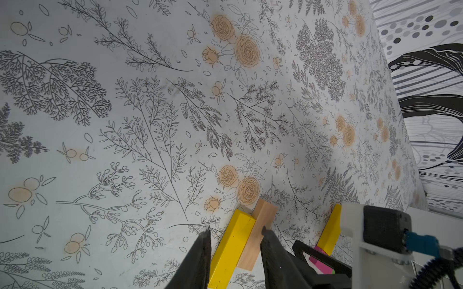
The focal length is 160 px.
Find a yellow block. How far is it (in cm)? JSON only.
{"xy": [227, 255], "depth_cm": 21.0}
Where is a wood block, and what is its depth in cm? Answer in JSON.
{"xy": [264, 212], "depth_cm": 23.4}
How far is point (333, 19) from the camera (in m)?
0.304
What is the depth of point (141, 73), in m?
0.166
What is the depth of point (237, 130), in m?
0.222
